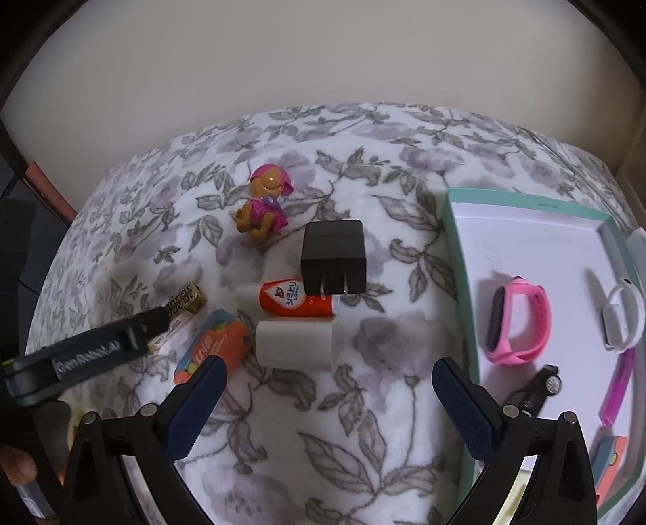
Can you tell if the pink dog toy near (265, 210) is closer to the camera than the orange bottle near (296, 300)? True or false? false
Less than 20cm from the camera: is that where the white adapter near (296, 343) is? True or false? true
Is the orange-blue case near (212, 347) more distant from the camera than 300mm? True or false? false
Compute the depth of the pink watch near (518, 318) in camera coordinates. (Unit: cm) Approximately 13.8cm.
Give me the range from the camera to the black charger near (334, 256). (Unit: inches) Around 5.4in.
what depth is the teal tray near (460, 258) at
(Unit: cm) About 14.2cm.
